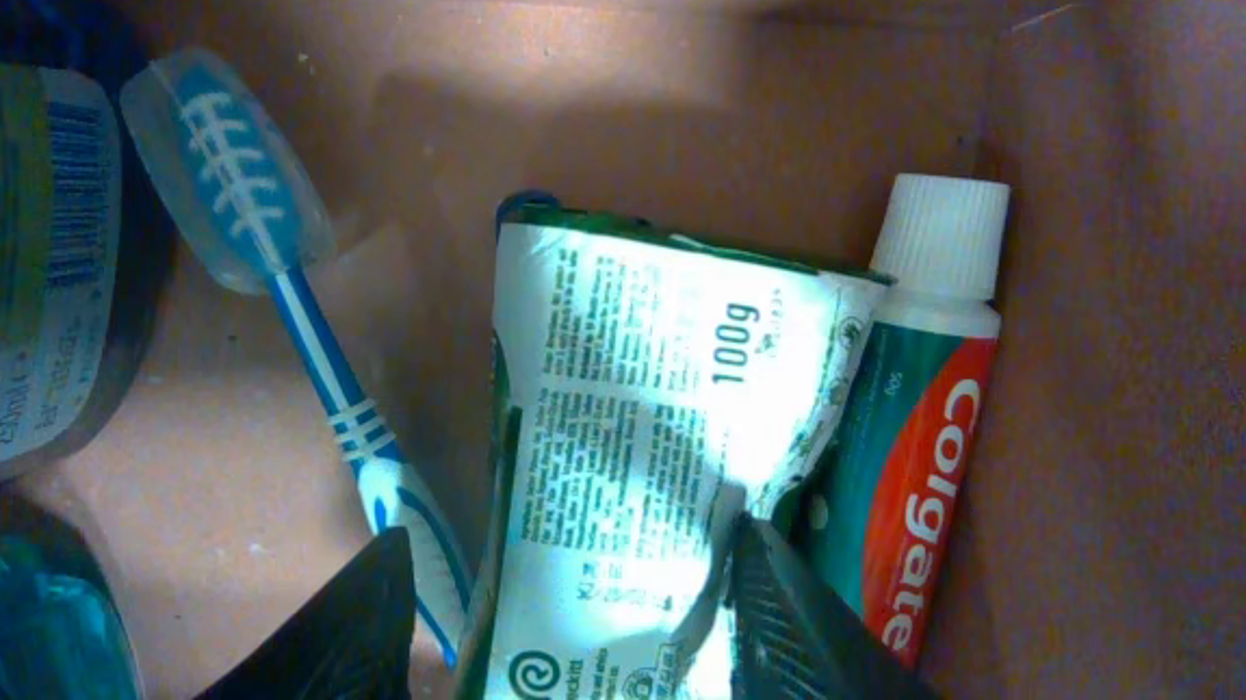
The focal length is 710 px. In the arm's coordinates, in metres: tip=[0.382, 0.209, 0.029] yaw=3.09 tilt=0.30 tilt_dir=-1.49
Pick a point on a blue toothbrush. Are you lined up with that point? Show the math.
Blue toothbrush: at (232, 183)
Where the gripper would land: (544, 565)
Error right in the image: about -0.047 m
Error up in the image: about 0.051 m
Image right, in the arm's axes = (cos(yaw), sin(yaw)) = (cos(3.09), sin(3.09)) = (-0.999, 0.052)
Image up, in the arm's axes = (-sin(yaw), cos(yaw)) = (-0.052, -0.999)
Move = error right * image right + error up * image up = -0.047 * (-0.999, 0.052) + 0.051 * (-0.052, -0.999) = (0.044, -0.053) m
Goal = tip + move = (0.382, 0.209) + (0.044, -0.053) = (0.426, 0.156) m
Length of the move = sqrt(0.044^2 + (-0.053)^2) = 0.069 m
Lined up (within 0.02 m)? 0.069 >= 0.02, so no
